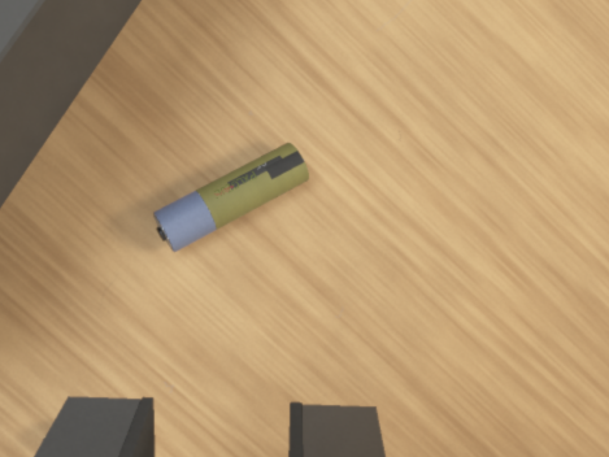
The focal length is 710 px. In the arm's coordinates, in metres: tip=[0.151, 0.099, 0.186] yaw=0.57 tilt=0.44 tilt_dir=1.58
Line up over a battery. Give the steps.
Battery: pixel (230, 196)
Spot straight below the gripper: (166, 343)
Offset right in the picture ≈ 0.017 m
Offset up in the picture ≈ 0.046 m
Picture right, in the arm's axes = (cos(yaw), sin(yaw)) = (cos(0.57), sin(0.57)) = (0.842, 0.540)
Picture up, in the arm's axes = (-sin(yaw), cos(yaw)) = (-0.540, 0.842)
Move = offset right * picture right + offset up * picture up = 0.017 * (0.842, 0.540) + 0.046 * (-0.540, 0.842) = (-0.011, 0.048) m
New position = tip + move = (0.151, 0.099) + (-0.011, 0.048) = (0.140, 0.147) m
Distance to move = sqrt((-0.011)^2 + 0.048^2) = 0.049 m
Lined up before moving (within 0.02 m)? 0.049 >= 0.02, so no
